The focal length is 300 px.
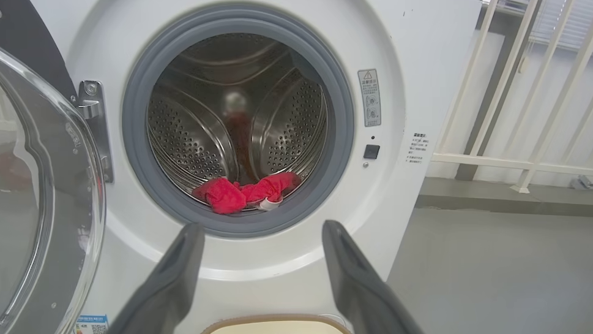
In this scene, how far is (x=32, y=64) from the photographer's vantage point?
25.9cm

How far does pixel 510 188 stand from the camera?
176.6cm

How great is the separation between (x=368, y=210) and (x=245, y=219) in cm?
20.8

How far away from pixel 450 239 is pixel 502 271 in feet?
0.71

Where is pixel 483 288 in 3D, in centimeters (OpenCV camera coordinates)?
(59.8, 38.9, 96.6)

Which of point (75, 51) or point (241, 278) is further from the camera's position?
point (241, 278)

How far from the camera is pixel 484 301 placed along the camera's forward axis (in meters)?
0.91

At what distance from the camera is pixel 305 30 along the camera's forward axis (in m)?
0.41

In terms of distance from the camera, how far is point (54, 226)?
0.27 meters

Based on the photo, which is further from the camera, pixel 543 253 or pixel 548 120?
pixel 548 120

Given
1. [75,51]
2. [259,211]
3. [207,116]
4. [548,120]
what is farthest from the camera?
[548,120]

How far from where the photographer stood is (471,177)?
1823 mm

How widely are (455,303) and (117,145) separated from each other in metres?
0.96

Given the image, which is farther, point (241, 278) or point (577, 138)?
point (577, 138)

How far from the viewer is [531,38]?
1478mm

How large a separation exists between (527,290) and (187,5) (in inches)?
48.52

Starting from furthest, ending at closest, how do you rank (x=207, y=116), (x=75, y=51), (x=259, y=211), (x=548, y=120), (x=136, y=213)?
(x=548, y=120) > (x=207, y=116) > (x=259, y=211) > (x=136, y=213) > (x=75, y=51)

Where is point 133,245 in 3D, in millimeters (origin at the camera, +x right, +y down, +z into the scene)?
(-257, 123, 437)

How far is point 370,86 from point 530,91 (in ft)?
5.06

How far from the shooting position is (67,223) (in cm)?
26.7

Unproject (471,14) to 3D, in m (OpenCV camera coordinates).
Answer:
(0.225, -0.196, 0.427)

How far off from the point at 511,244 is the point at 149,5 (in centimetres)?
149.7

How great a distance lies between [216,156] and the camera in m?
0.79
